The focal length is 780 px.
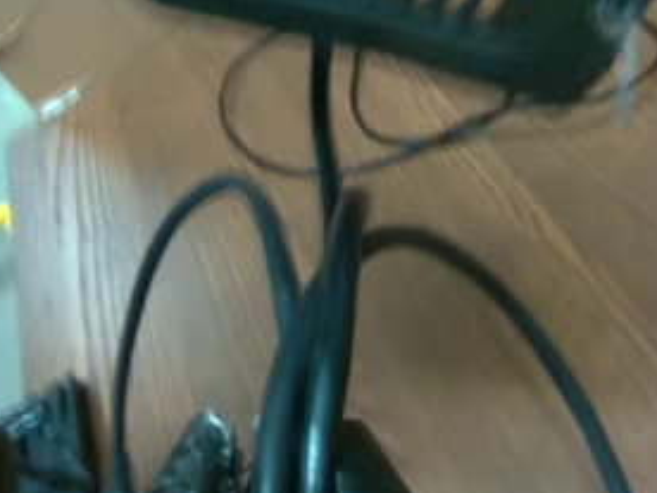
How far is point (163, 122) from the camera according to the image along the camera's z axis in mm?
790

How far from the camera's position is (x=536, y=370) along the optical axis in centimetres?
47.6

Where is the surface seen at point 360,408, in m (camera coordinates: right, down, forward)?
(0.020, 0.103, 0.511)

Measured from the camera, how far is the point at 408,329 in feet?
1.737

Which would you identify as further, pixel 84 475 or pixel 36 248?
pixel 36 248

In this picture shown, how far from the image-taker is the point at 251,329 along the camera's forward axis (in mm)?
586

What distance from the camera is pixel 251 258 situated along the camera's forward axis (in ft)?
2.059

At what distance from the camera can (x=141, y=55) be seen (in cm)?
88.8

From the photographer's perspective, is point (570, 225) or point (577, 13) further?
point (570, 225)

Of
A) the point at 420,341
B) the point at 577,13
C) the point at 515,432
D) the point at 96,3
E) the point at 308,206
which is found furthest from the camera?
the point at 96,3

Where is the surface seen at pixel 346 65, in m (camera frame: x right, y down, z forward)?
(0.016, -0.170, 0.715)

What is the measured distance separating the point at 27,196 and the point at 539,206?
547 mm

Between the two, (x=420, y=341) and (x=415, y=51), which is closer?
(x=415, y=51)

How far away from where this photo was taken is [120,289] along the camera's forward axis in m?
0.672

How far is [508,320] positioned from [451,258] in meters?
0.066

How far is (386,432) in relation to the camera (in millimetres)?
494

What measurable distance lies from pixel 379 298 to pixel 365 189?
0.344 ft

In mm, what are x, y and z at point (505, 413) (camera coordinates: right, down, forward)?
(104, 97, 469)

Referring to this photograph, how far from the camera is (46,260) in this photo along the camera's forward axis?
0.741 metres

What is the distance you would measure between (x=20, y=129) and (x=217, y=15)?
85.8cm

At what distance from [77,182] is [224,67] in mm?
195

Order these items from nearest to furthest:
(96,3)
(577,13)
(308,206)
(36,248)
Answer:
(577,13), (308,206), (36,248), (96,3)

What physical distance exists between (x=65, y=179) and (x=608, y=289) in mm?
561
